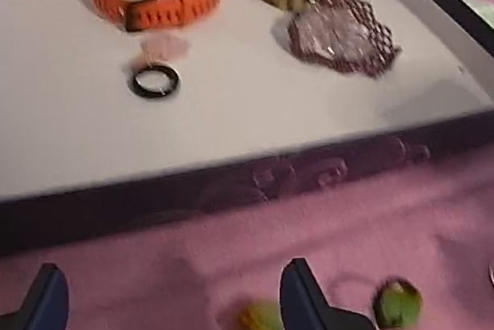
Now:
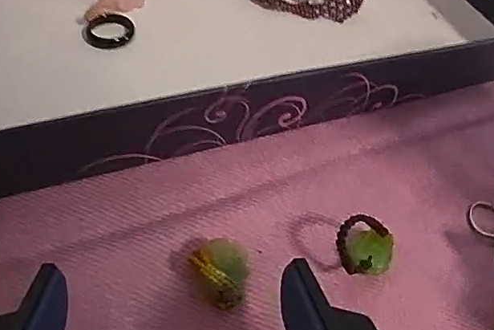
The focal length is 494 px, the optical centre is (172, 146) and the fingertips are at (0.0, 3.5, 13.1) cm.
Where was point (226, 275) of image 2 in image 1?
out of view
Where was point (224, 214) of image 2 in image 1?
[267, 272]
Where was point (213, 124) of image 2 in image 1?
[260, 186]
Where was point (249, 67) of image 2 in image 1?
[290, 127]
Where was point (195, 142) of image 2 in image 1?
[240, 200]
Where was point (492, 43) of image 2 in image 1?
out of view
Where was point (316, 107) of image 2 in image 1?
[354, 168]
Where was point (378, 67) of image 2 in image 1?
[412, 130]
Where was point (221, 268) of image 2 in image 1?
[268, 326]
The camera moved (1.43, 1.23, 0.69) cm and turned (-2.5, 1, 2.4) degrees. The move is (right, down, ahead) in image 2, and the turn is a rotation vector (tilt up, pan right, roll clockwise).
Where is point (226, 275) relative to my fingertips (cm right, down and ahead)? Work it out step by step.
In image 1: out of view, so can't triangulate
Estimated depth ≈ 13.5 cm
Right of the camera = (x - centre x) × depth / focal length = (226 - 172) × 13.5 / 494 = 1.5 cm
Down from the camera = (y - centre y) × depth / focal length = (275 - 146) × 13.5 / 494 = 3.5 cm
Offset = (right, down, depth) - fingertips = (1.5, 3.5, 13.5) - (0.0, 3.5, 13.1) = (1.5, 0.0, 0.4) cm
Between the fingers? yes
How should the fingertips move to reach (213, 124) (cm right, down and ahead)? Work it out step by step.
In image 1: (260, 186)
Lens distortion: small
Corrected for the turn = (260, 186) rotated by (2.5, -1, -2.4) degrees = (252, 161)
Parallax in x = 252 - 213 = 39 px
Pixels from centre = 252 - 172 = 80 px
Depth = (focal length × move right - pixels from centre × move ahead) / parallax = (494 × 1.43 - 80 × 0.69) / 39 = (706.42 - 55.2) / 39 = 651.22 / 39 = 16.7 cm
Right of the camera = (x - centre x) × depth / focal length = (213 - 172) × 16.7 / 494 = 1.4 cm
Down from the camera = (y - centre y) × depth / focal length = (124 - 146) × 16.7 / 494 = -0.7 cm
Offset = (right, down, depth) - fingertips = (1.4, -0.7, 16.7) - (0.0, 3.5, 13.1) = (1.4, -4.2, 3.6) cm
Between the fingers? no
